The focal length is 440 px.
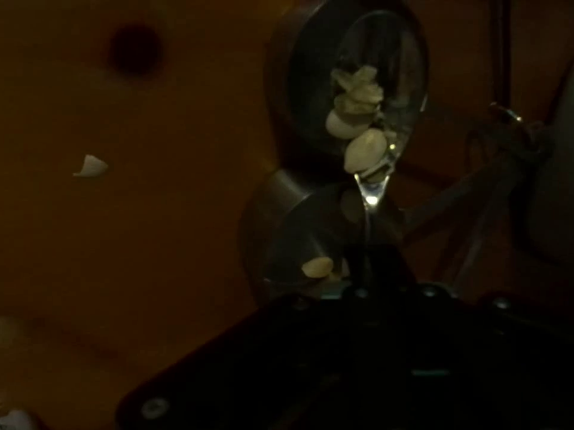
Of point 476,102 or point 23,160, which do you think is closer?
point 23,160

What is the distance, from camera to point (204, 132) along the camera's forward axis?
0.18m

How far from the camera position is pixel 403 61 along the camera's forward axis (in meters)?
0.16

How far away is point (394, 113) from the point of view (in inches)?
6.54

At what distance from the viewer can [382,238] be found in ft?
0.57

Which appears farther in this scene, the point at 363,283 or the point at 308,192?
the point at 308,192

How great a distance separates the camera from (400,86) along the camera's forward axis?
0.16 metres

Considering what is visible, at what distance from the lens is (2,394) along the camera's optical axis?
191 mm

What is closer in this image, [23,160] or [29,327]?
[23,160]

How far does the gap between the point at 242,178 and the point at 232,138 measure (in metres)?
0.02

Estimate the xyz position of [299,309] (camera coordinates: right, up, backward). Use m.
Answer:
(0.003, -0.025, -0.116)

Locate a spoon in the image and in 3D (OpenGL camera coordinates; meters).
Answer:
[372,190], at (0.032, 0.009, -0.167)

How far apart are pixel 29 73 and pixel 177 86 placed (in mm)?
48

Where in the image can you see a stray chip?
(92, 166)

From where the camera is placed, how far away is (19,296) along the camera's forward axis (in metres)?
0.18

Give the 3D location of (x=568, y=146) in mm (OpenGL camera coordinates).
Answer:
(153, 37, -236)

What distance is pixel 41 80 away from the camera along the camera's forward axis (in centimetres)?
15.0

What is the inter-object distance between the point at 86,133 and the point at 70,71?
0.072ft

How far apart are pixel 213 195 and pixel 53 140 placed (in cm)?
6.4
